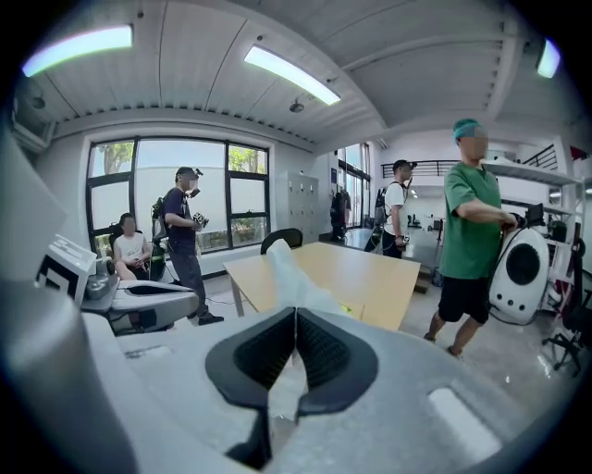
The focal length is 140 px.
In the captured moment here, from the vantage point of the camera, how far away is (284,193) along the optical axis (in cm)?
258.4

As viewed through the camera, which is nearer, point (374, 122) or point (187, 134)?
point (187, 134)

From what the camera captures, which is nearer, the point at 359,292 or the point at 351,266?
the point at 359,292

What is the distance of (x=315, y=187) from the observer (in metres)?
2.974

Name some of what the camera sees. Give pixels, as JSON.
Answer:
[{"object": "tissue", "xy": [287, 271]}]

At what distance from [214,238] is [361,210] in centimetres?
527.2

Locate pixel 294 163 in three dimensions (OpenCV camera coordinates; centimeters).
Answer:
(-7.9, -173.5, 304.7)

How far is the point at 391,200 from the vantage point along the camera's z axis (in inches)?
51.09

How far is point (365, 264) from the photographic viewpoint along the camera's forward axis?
86.9 cm

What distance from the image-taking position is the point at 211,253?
93.24 inches

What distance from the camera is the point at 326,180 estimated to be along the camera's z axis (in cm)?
388.6

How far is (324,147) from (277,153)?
4.050ft

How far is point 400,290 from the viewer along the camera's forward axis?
52.7 cm

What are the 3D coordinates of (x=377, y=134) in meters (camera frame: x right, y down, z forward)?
(1.521, -1.961, 2.098)

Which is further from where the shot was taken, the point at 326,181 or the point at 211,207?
the point at 326,181

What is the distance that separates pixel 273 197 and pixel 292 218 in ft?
2.266

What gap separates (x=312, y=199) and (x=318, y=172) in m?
1.202

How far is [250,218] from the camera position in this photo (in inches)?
111.45
